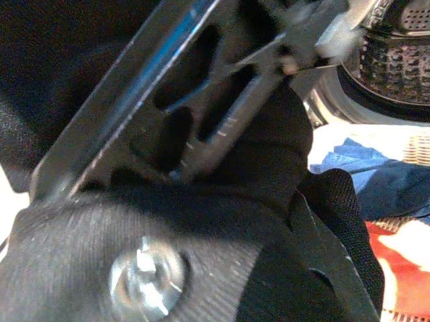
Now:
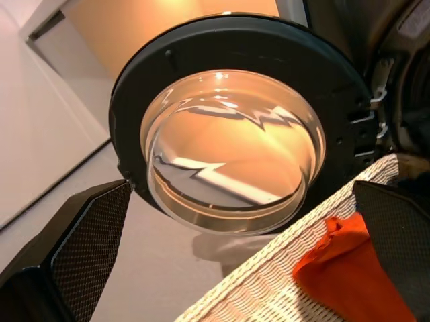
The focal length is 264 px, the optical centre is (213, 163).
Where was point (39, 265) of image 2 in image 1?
on the gripper
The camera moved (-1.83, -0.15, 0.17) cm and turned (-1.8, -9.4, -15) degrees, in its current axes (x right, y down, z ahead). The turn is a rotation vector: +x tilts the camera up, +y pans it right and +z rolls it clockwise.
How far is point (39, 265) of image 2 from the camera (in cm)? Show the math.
Same point in image 1: it moves with the camera, so can't triangulate
Depth by eye ≈ 5.8 cm
